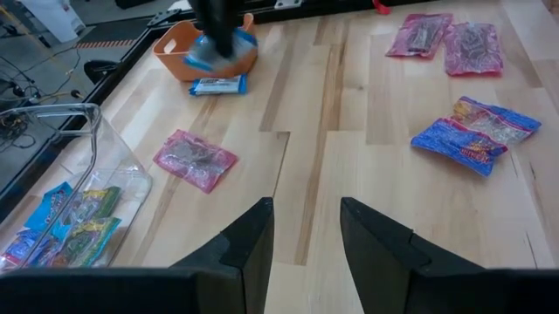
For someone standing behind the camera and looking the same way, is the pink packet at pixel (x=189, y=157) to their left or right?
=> Left.
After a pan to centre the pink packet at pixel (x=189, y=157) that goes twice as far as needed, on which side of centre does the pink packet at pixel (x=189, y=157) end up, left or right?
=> Right.
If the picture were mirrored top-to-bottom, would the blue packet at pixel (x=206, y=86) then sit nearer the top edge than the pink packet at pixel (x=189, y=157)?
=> No.
